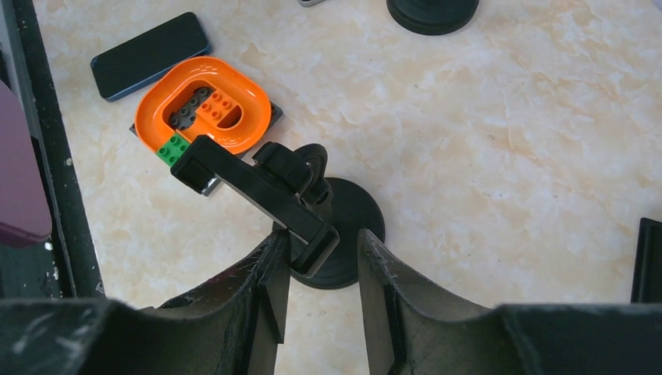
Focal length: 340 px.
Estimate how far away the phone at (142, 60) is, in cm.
41.4
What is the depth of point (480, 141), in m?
0.364
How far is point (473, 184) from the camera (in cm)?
35.1
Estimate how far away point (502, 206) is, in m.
0.342
